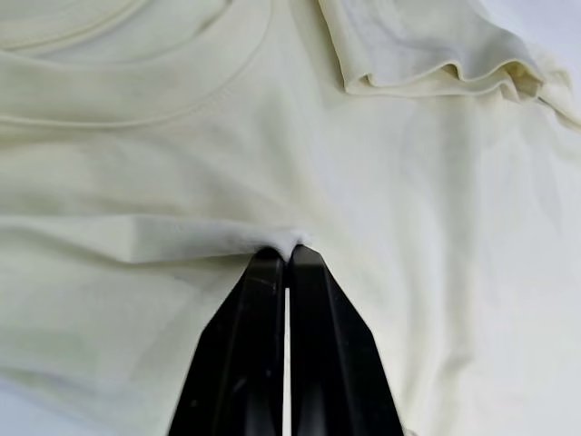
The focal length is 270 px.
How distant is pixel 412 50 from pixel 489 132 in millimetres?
71

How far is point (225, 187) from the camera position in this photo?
0.341ft

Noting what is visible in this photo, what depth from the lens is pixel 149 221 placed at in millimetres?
93

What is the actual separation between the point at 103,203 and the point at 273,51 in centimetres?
9.3

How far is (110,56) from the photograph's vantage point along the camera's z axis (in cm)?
9.5

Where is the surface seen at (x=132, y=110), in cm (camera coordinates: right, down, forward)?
(-5.5, -4.3, 9.7)

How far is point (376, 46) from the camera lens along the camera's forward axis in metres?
0.14

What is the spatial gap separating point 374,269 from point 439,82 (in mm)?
113

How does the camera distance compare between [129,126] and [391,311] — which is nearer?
[129,126]

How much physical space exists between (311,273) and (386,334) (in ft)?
0.25

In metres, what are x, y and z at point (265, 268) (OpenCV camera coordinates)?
(-0.007, 0.010, 0.078)

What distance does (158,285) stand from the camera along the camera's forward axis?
95 millimetres

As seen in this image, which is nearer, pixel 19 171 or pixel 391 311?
pixel 19 171

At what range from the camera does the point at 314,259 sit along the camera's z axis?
8.4 cm

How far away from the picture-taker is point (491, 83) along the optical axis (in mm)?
162

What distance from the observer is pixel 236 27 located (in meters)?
0.11

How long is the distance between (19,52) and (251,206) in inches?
3.48

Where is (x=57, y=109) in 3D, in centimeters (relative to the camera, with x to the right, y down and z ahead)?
(-7.5, -4.0, 8.9)

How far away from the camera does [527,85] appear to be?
6.83 inches

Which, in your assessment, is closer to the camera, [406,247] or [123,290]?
[123,290]

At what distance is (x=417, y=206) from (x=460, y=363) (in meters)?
0.09
